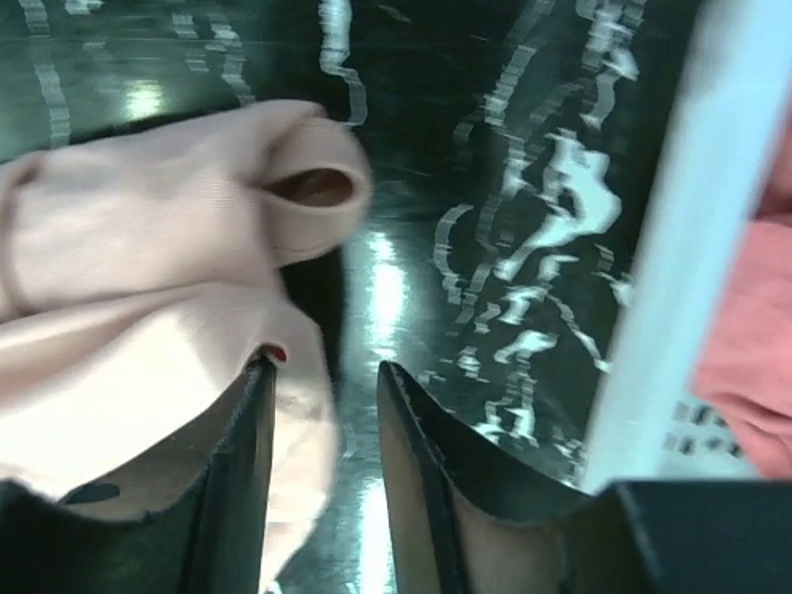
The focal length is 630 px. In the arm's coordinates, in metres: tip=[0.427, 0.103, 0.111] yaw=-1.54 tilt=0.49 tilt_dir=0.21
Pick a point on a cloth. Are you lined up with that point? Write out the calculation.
Cloth: at (28, 317)
Where the gripper would land: (351, 241)
Offset right in the image ≈ -0.102 m
Offset up in the image ≈ -0.010 m
Image right, in the arm's axes = (cos(yaw), sin(yaw)) = (cos(-1.54), sin(-1.54)) = (0.031, -1.000)
Image up, in the arm's axes = (-sin(yaw), cos(yaw)) = (1.000, 0.031)
Move = offset right × image right + offset up × image up = -0.102 × (0.031, -1.000) + (-0.010) × (1.000, 0.031) = (-0.013, 0.102) m
New position = tip + move = (0.427, 0.103) + (-0.013, 0.102) = (0.414, 0.205) m
Distance to move = √((-0.013)² + 0.102²) = 0.103 m
Lined up (within 0.02 m)? 0.103 ≥ 0.02, so no
